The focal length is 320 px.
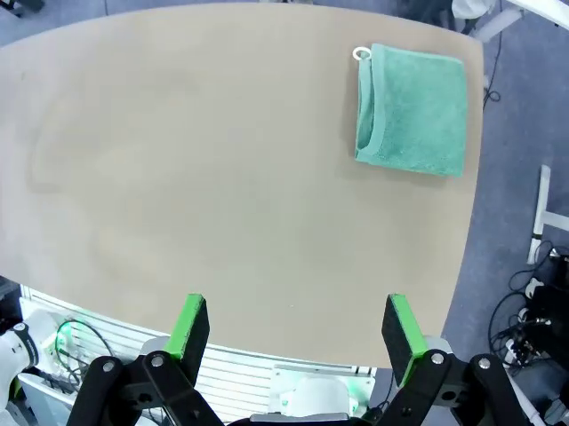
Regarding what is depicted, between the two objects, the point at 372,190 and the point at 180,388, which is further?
the point at 372,190

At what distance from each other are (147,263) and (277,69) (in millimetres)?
396

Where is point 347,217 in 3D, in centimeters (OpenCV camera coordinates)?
(9.4, -0.5, 48.8)

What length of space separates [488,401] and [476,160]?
0.481 meters

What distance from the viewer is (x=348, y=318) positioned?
0.515 metres

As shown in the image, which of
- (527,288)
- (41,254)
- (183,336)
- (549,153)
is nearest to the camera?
(183,336)

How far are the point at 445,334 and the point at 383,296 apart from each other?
3.944 ft

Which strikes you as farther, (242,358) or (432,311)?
(242,358)

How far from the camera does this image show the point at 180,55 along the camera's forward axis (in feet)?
1.545

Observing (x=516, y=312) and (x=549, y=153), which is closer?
(x=549, y=153)

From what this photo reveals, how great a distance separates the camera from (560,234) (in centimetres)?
126.2

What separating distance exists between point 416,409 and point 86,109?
648mm

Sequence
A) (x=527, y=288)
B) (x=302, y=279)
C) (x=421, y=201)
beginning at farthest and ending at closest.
(x=527, y=288) > (x=302, y=279) > (x=421, y=201)

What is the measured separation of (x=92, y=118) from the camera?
50.2cm

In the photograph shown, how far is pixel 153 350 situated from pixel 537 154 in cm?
174.8

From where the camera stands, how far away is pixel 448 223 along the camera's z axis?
1.550 feet

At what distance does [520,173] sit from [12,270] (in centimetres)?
196.0

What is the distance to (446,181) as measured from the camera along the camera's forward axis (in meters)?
0.463

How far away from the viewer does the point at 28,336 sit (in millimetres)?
626

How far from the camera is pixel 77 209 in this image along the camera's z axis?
0.534 m

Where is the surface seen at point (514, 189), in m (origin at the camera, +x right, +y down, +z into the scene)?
(1.095, -0.151, 1.268)

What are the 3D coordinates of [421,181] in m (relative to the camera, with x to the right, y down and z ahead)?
(0.211, -0.061, 0.467)

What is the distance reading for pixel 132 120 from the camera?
0.496 meters
